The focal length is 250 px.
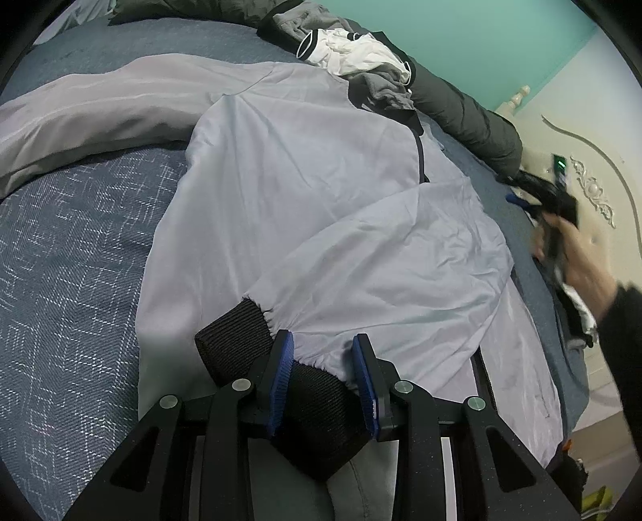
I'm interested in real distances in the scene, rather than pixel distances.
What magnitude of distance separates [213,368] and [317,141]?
19.0cm

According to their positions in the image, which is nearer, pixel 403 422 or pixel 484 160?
pixel 403 422

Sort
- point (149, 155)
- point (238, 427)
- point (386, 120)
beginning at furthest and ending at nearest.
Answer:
point (386, 120) > point (149, 155) > point (238, 427)

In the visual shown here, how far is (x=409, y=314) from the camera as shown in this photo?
151 mm

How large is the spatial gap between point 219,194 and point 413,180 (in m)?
0.207

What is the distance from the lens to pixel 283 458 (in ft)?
0.290

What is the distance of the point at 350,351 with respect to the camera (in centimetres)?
11.7

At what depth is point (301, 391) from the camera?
0.318ft

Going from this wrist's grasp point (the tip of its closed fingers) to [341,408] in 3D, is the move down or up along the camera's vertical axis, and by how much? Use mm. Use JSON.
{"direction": "down", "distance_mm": 23}

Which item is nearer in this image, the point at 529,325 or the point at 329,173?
the point at 329,173

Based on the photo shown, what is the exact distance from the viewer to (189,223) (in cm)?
10.1

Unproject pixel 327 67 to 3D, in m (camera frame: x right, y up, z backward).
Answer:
(0.013, 0.474, -0.420)

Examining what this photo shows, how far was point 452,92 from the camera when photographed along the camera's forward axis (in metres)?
0.701

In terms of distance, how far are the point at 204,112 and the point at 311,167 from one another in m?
0.091

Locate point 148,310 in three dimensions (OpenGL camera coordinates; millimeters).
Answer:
(-68, -14, -79)

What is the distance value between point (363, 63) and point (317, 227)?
532 mm

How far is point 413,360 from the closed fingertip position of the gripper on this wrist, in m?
0.058

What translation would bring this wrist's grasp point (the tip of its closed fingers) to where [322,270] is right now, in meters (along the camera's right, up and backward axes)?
(0.001, 0.037, -0.003)

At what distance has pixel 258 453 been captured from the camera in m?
0.086

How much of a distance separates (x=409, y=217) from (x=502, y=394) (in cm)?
18.7

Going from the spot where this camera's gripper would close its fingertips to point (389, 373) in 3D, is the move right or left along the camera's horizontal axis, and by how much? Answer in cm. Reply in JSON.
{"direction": "right", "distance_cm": 2.6}

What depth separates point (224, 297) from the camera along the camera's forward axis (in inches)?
4.25

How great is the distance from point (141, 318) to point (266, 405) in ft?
0.191

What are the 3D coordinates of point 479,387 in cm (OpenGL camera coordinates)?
(13.3, -9.5, -16.1)

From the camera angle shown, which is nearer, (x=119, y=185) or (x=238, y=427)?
(x=238, y=427)

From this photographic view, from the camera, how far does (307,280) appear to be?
127 millimetres

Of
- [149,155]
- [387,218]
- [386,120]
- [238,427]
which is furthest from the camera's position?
[386,120]
